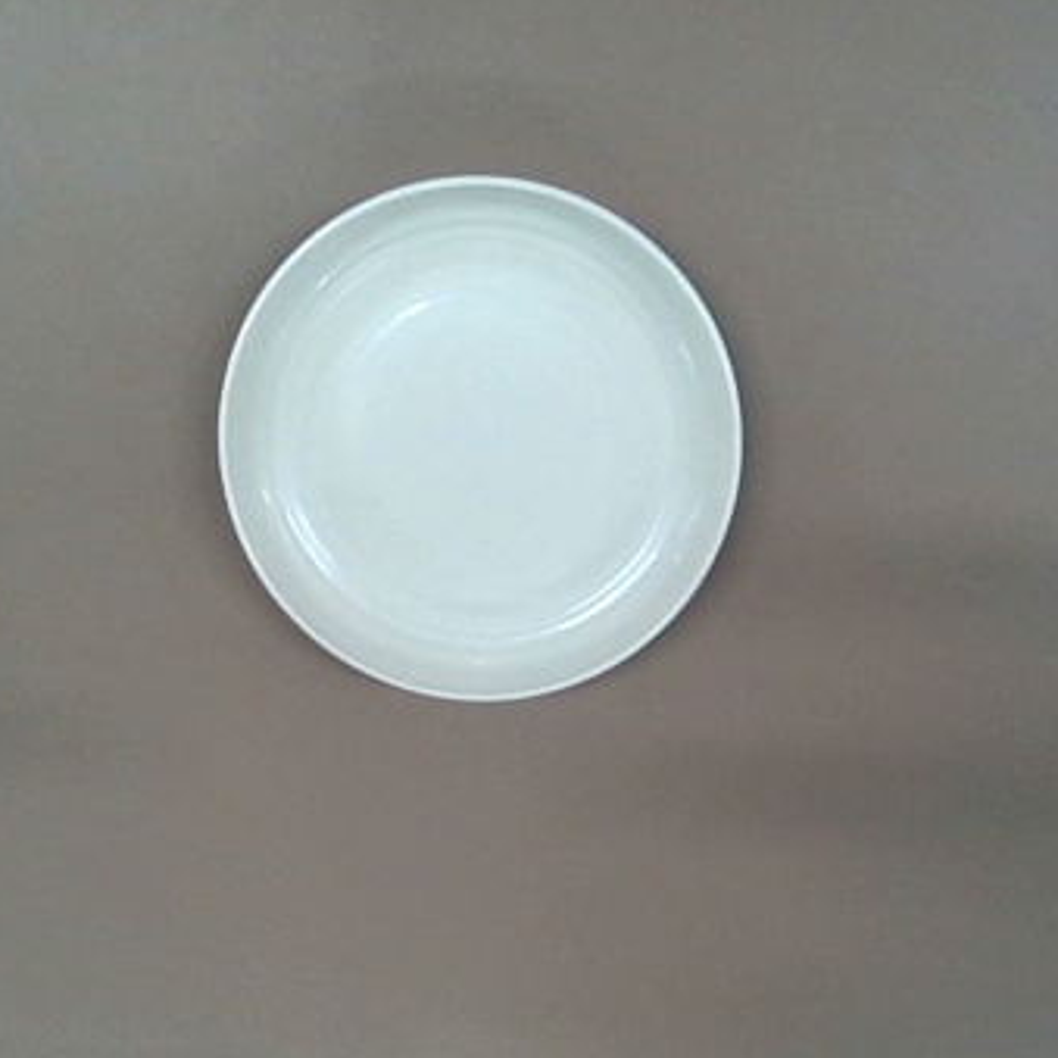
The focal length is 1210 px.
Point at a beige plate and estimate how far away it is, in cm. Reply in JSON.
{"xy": [479, 438], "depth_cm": 47.6}
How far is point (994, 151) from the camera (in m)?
0.445
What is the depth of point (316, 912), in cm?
55.0
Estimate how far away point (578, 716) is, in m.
0.517
